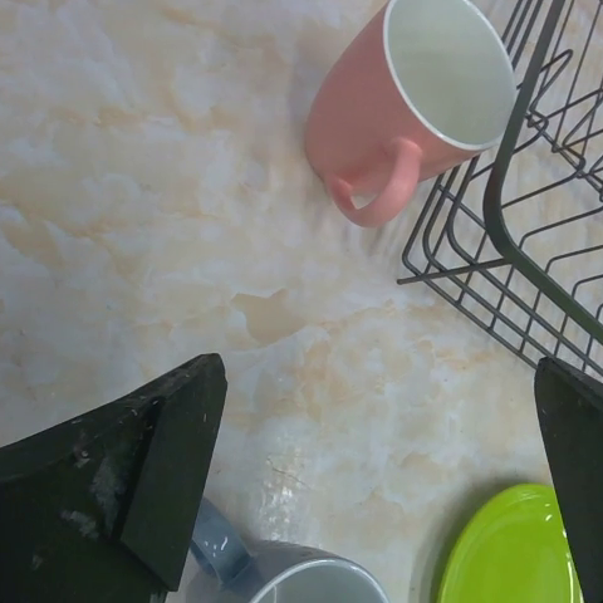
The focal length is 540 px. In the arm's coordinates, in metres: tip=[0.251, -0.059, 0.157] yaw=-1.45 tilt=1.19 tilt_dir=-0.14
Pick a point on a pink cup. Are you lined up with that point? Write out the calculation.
Pink cup: pixel (387, 132)
Spot straight below the gripper: (215, 399)
Offset right in the image: about 0.044 m
Offset up in the image: about 0.117 m
Image right, in the arm's axes = (cos(yaw), sin(yaw)) = (cos(-1.45), sin(-1.45)) = (0.121, -0.993)
Image up, in the arm's axes = (-sin(yaw), cos(yaw)) = (0.993, 0.121)
Move = offset right * image right + offset up * image up = 0.044 * (0.121, -0.993) + 0.117 * (0.993, 0.121) = (0.122, -0.030) m
New position = tip + move = (0.251, -0.059) + (0.122, -0.030) = (0.373, -0.089) m
Length of the move = sqrt(0.122^2 + (-0.030)^2) = 0.126 m
Lined up (within 0.02 m)? 0.126 >= 0.02, so no
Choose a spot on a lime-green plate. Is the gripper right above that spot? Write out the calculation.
Lime-green plate: pixel (509, 562)
Spot straight below the gripper: (215, 399)
Offset right in the image: about 0.194 m
Offset up in the image: about -0.096 m
Image right, in the arm's axes = (cos(yaw), sin(yaw)) = (cos(-1.45), sin(-1.45)) = (0.121, -0.993)
Image up, in the arm's axes = (-sin(yaw), cos(yaw)) = (0.993, 0.121)
Move = offset right * image right + offset up * image up = 0.194 * (0.121, -0.993) + (-0.096) * (0.993, 0.121) = (-0.072, -0.204) m
New position = tip + move = (0.251, -0.059) + (-0.072, -0.204) = (0.179, -0.263) m
Length of the move = sqrt((-0.072)^2 + (-0.204)^2) = 0.216 m
Lined up (within 0.02 m)? 0.216 >= 0.02, so no
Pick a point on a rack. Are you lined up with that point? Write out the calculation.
Rack: pixel (549, 222)
Spot straight below the gripper: (215, 399)
Offset right in the image: about 0.257 m
Offset up in the image: about 0.148 m
Image right, in the arm's axes = (cos(yaw), sin(yaw)) = (cos(-1.45), sin(-1.45)) = (0.121, -0.993)
Image up, in the arm's axes = (-sin(yaw), cos(yaw)) = (0.993, 0.121)
Move = offset right * image right + offset up * image up = 0.257 * (0.121, -0.993) + 0.148 * (0.993, 0.121) = (0.178, -0.237) m
New position = tip + move = (0.251, -0.059) + (0.178, -0.237) = (0.429, -0.296) m
Length of the move = sqrt(0.178^2 + (-0.237)^2) = 0.296 m
Lined up (within 0.02 m)? 0.296 >= 0.02, so no
